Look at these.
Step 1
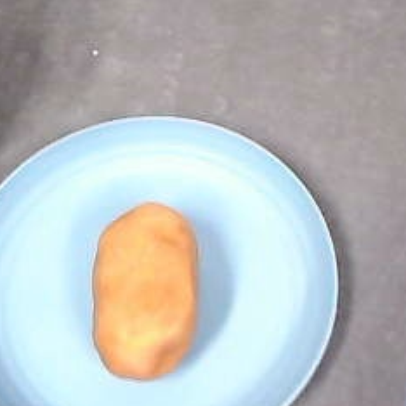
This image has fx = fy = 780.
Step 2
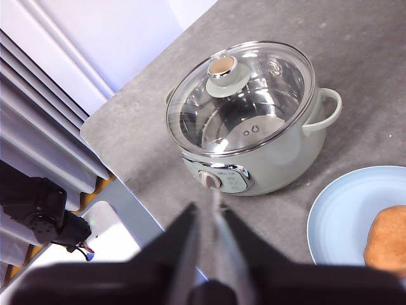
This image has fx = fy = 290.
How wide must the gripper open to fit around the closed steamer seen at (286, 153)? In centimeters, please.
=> 24.3 centimetres
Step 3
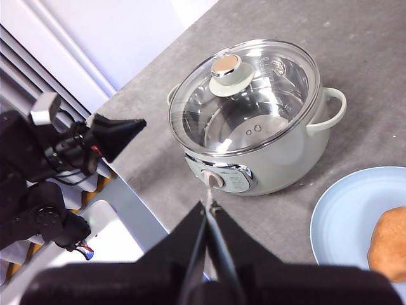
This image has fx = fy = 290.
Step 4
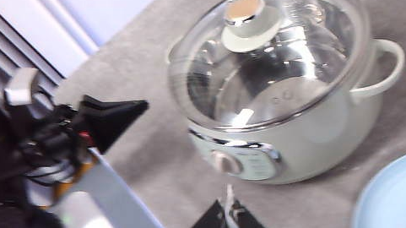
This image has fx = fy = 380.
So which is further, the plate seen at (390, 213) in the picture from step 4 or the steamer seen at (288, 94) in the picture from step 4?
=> the steamer
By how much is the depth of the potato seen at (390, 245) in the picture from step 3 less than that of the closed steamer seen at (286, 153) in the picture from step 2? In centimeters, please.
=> 7.5 centimetres
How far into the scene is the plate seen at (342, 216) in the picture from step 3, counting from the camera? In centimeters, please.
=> 40.5 centimetres
